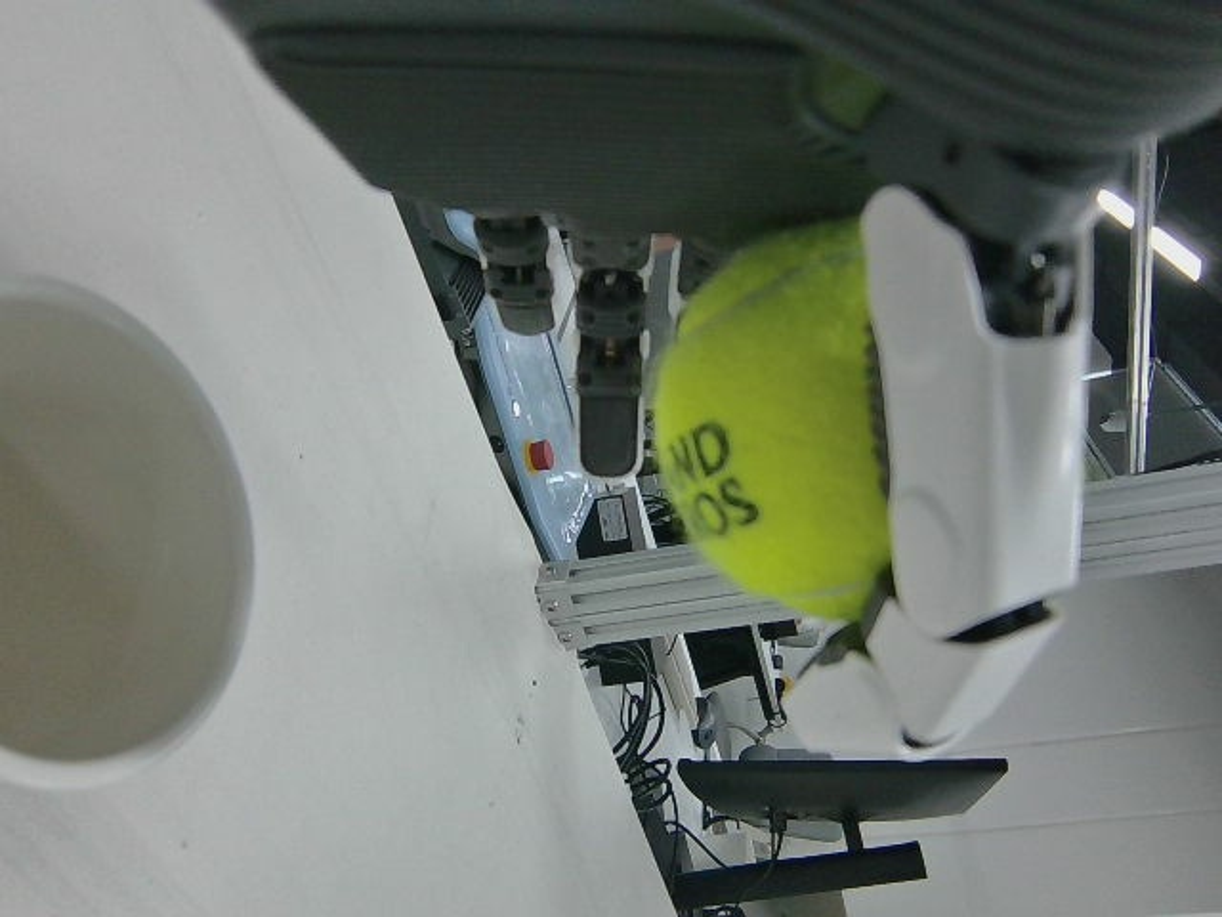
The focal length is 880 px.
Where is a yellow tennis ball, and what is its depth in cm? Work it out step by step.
Position in the image: (760, 405)
Endpoints: (751, 248), (783, 602)
Apparent size = sqrt((783 - 751)^2 + (602 - 248)^2) = 355 px
Physical size: about 4.4 cm
Distance = focal length * physical size / apparent size = 880 * 4.4 / 355 = 10.9 cm
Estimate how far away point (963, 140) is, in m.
0.066
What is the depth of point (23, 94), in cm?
26.5
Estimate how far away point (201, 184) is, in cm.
34.2
